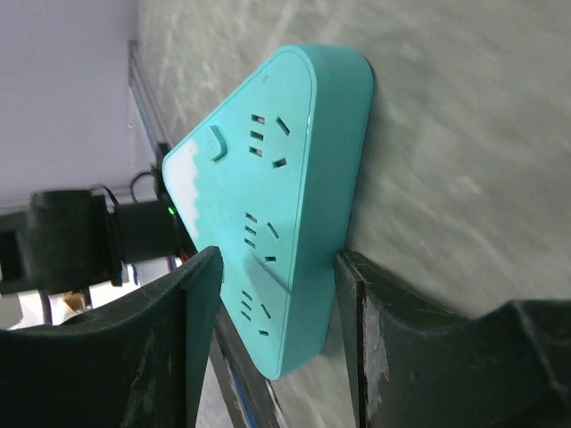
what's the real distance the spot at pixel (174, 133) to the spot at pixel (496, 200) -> 13.6 inches
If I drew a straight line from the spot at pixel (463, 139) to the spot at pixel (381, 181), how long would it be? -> 1.4 inches
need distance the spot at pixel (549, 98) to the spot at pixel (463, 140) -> 0.9 inches
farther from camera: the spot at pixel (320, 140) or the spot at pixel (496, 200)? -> The spot at pixel (320, 140)
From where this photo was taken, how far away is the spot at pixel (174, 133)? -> 14.8 inches
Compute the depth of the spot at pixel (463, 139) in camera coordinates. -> 4.0 inches
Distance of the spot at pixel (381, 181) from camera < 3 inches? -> No
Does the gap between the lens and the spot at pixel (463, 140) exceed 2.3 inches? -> Yes
